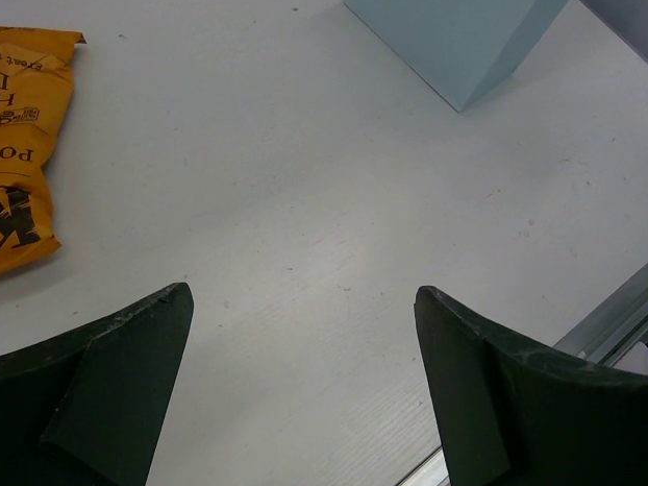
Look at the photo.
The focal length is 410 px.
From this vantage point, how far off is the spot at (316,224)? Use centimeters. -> Somewhere near 40.4 centimetres.
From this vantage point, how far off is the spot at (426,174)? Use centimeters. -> Somewhere near 44.6 centimetres.
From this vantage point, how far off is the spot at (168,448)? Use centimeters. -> Somewhere near 31.4 centimetres.
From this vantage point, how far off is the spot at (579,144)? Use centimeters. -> Somewhere near 49.5 centimetres.
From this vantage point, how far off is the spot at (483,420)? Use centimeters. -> Somewhere near 8.8 centimetres.
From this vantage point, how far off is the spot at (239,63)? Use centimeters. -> Somewhere near 46.3 centimetres.
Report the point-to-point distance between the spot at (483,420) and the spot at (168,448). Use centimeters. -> Looks like 30.2 centimetres.
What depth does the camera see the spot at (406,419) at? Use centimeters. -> Approximately 35.0 centimetres.
